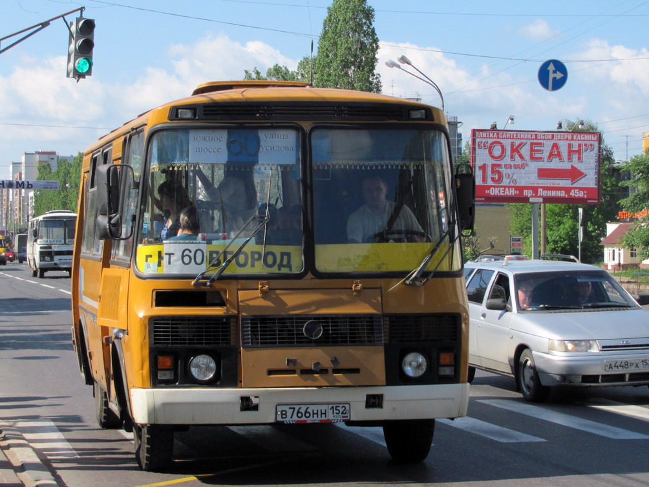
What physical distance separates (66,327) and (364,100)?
49.2 feet

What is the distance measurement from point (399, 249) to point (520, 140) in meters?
28.1

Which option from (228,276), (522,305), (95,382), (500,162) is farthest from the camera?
(500,162)

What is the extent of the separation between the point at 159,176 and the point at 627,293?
7101 mm

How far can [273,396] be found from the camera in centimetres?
604

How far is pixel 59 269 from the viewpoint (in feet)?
159

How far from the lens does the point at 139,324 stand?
607 cm

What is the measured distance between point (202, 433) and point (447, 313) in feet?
9.93

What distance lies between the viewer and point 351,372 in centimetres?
613

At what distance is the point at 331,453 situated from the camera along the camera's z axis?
746 cm

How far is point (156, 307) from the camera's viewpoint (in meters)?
6.08

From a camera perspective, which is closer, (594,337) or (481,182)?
(594,337)

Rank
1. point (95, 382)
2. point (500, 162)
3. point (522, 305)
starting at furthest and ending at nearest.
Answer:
1. point (500, 162)
2. point (522, 305)
3. point (95, 382)

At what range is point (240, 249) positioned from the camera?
6168mm

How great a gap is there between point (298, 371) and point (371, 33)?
60132mm

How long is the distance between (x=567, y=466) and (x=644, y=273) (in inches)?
2039

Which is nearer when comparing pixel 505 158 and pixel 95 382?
pixel 95 382

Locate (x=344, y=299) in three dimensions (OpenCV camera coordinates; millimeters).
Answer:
(133, 376, 6191)

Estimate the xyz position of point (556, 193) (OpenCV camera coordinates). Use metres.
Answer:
(8.53, -1.83, 33.66)

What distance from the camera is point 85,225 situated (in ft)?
31.5

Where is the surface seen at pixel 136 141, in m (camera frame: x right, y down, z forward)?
(-1.43, -0.77, 6.95)

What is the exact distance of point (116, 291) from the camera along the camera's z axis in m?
6.81

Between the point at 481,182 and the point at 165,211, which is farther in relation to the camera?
the point at 481,182
